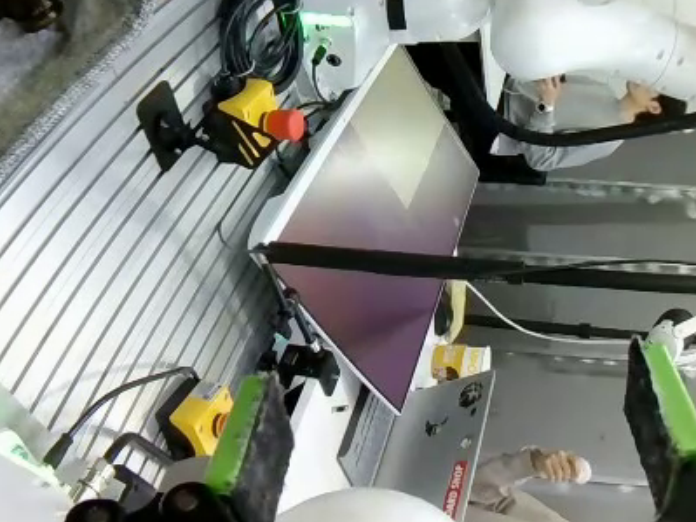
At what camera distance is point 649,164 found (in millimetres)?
3502

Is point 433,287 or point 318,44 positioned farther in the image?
point 433,287

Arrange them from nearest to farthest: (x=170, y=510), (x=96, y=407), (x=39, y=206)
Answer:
1. (x=170, y=510)
2. (x=39, y=206)
3. (x=96, y=407)

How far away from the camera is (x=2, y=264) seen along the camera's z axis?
473 millimetres

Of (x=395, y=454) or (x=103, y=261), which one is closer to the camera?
(x=103, y=261)

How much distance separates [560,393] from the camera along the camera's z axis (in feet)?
9.009

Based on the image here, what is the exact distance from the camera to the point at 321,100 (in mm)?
934

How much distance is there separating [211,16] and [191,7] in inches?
1.60

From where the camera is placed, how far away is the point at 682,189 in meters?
3.309

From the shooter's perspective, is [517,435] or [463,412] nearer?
[463,412]

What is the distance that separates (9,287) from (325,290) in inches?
18.18

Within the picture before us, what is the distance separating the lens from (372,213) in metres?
0.973

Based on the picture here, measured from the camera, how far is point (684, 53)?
67.6cm

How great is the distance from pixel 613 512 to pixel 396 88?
213.1cm

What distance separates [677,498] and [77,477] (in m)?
0.560

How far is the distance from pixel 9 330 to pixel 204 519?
47.0cm

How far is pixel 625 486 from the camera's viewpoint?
7.890ft

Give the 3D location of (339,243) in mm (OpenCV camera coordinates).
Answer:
(-13, -25, 902)

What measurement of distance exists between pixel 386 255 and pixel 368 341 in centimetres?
32.1

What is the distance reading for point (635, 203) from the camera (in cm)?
336.3

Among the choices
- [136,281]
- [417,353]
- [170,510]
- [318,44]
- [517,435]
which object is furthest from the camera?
[517,435]

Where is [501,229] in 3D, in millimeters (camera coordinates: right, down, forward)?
(874, -175, 3535)

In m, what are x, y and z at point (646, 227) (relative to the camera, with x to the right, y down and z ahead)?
(1.650, -0.167, 3.240)
